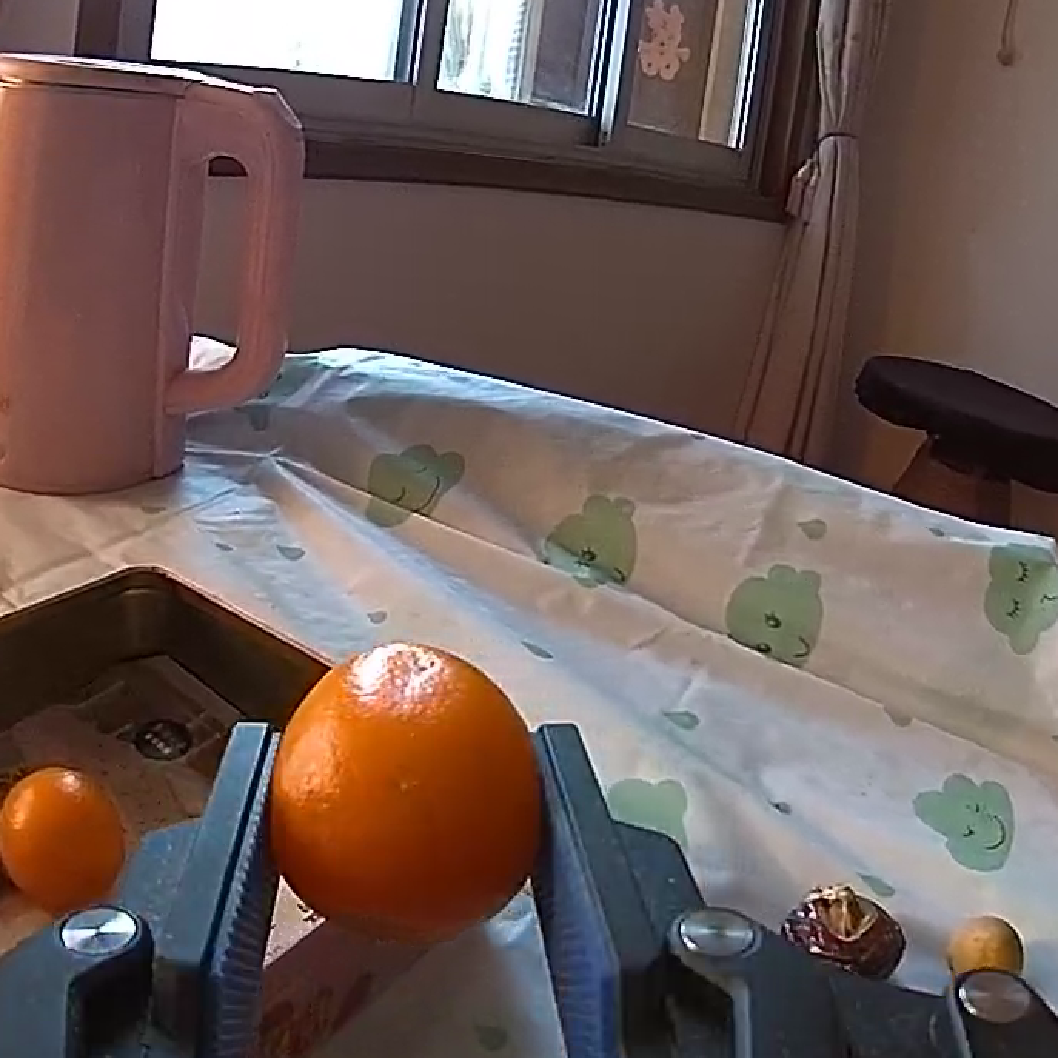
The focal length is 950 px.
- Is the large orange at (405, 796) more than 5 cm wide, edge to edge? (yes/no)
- No
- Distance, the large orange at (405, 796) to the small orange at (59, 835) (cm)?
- Approximately 16 cm
